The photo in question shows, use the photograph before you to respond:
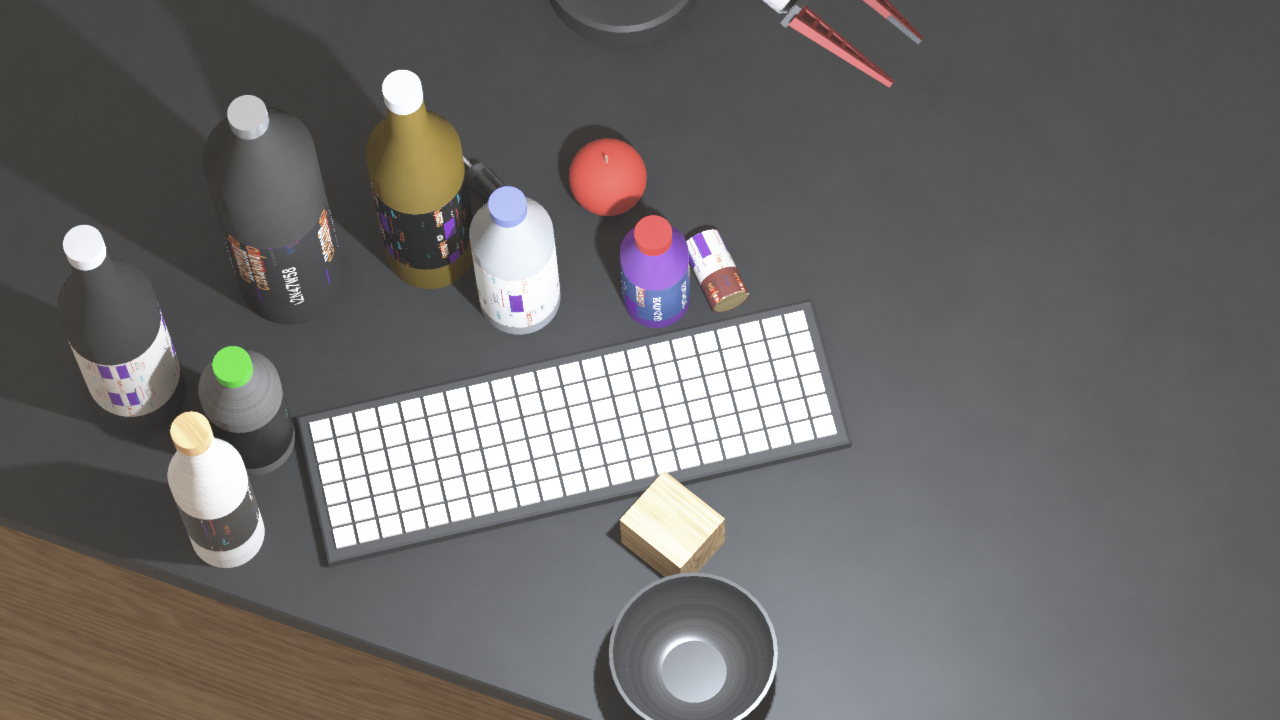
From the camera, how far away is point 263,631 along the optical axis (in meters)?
3.793

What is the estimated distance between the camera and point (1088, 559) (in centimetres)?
314.7

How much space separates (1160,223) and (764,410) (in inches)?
14.71

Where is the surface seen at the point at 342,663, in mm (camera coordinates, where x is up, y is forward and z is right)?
(-293, 3779, -287)

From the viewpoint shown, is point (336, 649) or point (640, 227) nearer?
point (640, 227)

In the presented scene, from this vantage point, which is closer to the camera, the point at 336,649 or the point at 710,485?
the point at 710,485

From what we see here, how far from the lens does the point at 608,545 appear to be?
3162 mm

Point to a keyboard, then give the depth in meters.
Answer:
(571,432), 3.181 meters

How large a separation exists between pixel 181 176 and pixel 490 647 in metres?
0.496

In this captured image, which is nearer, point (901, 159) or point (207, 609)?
point (901, 159)

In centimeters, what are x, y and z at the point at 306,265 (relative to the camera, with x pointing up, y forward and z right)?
(7.6, 314.8, -26.8)

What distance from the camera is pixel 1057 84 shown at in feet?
10.854

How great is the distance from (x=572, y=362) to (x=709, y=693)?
30.2 centimetres

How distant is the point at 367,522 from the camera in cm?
315.6

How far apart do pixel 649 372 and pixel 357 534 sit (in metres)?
0.273

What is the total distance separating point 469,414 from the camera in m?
3.189

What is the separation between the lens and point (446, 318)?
3.241 metres

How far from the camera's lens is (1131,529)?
3156 mm
